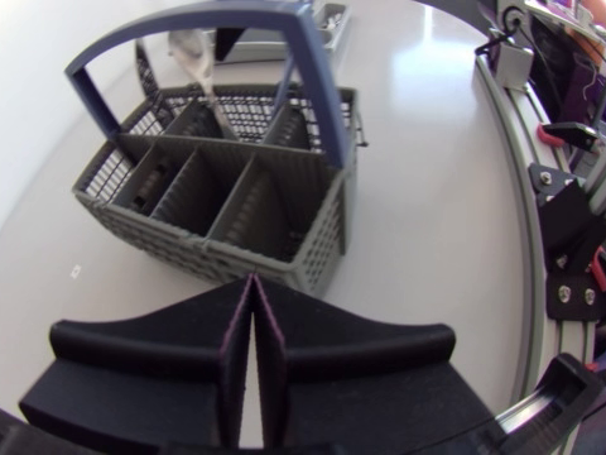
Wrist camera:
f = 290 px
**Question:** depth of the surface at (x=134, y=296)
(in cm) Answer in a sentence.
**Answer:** I'd estimate 26.3 cm.

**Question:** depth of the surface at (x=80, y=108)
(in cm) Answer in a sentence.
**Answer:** I'd estimate 53.1 cm.

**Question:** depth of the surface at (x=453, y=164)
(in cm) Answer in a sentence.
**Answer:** I'd estimate 29.4 cm.

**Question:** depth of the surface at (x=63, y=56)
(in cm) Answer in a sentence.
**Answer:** I'd estimate 42.9 cm.

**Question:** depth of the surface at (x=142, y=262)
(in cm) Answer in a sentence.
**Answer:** I'd estimate 28.4 cm.

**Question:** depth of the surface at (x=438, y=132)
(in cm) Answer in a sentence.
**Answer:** I'd estimate 32.2 cm.

